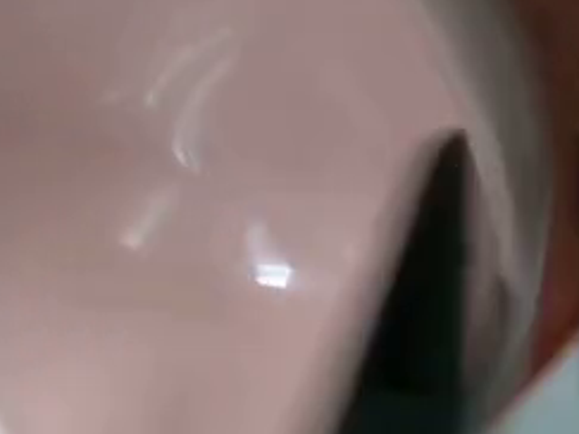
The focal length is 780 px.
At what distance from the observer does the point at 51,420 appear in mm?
171

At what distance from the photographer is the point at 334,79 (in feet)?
0.50

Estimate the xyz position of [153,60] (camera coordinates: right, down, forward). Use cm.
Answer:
(-2.6, -3.1, 16.5)

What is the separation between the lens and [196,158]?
172mm

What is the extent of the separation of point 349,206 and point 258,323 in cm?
3.2

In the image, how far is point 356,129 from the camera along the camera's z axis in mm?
153

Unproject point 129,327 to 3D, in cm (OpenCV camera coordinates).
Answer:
(-3.2, 2.3, 17.6)

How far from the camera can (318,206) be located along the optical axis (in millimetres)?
162

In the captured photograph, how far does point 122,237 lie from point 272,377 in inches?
1.77

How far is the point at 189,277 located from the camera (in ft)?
0.58

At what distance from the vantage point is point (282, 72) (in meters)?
0.16

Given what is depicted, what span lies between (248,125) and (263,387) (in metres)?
0.05

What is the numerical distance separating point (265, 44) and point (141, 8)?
0.079 feet

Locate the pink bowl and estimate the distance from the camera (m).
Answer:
(120, 153), 0.177 m

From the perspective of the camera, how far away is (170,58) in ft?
0.54
